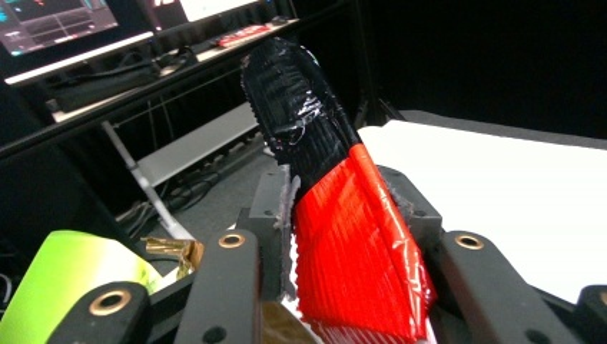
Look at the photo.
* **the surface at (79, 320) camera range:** 51 millimeters
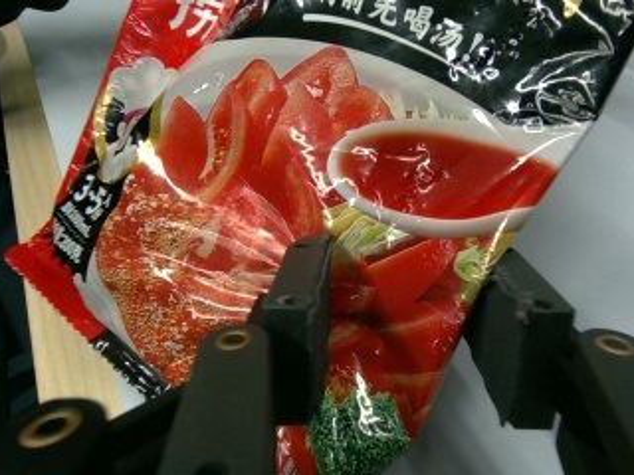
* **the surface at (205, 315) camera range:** 109 millimeters
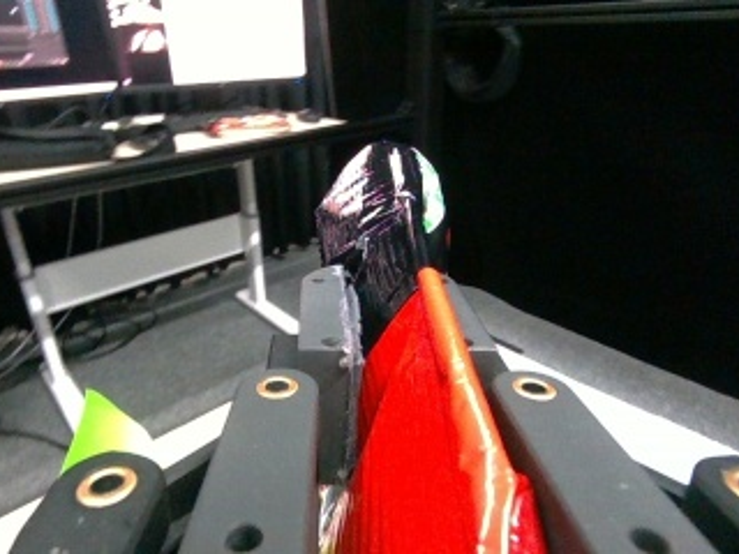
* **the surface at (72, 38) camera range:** 1266 millimeters
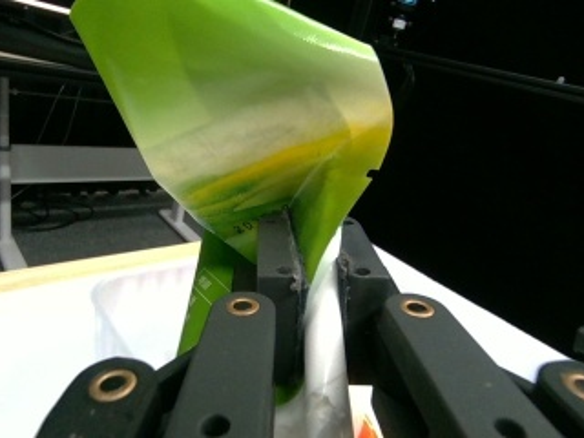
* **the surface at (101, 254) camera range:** 1623 millimeters
